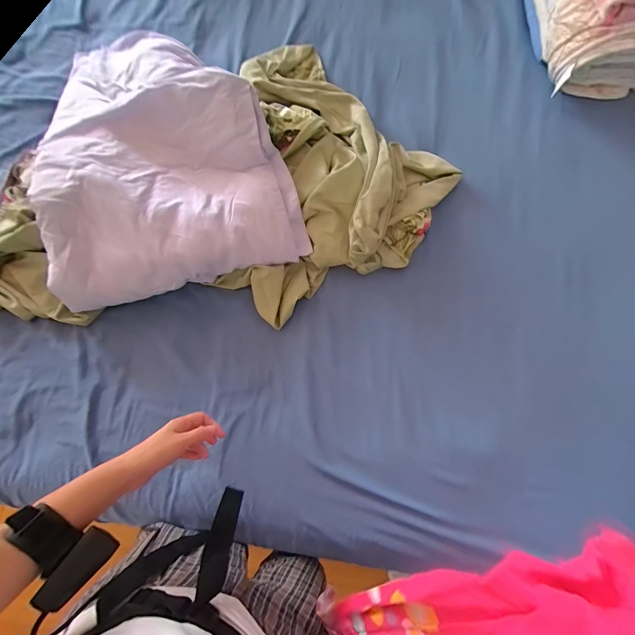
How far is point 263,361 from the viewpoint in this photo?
71.2cm

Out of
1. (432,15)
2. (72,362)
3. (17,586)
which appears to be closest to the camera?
(17,586)

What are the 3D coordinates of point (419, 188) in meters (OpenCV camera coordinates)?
(0.212, -0.269, 0.737)

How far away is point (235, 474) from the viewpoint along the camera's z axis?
66.3 cm

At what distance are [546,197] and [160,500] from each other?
1.015 m

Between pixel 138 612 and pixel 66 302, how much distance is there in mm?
556

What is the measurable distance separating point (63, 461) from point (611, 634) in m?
0.828

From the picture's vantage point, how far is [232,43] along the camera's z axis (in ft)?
3.020

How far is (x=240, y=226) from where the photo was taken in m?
0.671

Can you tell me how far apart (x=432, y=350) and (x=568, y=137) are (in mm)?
630

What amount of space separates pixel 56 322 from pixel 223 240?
385mm

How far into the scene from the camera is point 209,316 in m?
0.731

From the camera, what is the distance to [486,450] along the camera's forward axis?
65.5 cm

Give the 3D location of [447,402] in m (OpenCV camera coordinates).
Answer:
(0.248, 0.163, 0.672)

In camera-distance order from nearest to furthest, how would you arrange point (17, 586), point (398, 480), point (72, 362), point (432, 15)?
point (17, 586) → point (398, 480) → point (72, 362) → point (432, 15)

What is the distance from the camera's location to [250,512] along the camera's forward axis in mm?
656

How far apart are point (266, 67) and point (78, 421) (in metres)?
0.883

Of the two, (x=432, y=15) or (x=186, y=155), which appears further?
(x=432, y=15)

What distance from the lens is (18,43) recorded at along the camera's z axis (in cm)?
98.7

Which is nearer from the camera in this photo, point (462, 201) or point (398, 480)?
point (398, 480)

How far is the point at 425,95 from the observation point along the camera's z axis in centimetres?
85.3

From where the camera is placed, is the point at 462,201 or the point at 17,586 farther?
the point at 462,201

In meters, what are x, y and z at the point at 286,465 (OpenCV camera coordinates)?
(-0.058, 0.280, 0.669)
